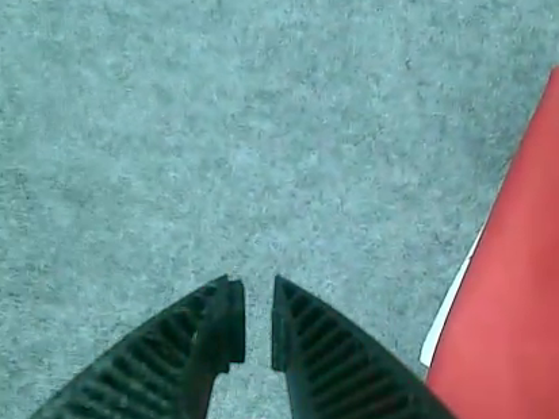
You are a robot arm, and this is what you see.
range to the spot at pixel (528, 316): 22 centimetres
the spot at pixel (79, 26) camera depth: 25 centimetres
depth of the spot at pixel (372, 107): 25 centimetres
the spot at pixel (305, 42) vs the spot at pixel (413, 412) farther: the spot at pixel (305, 42)
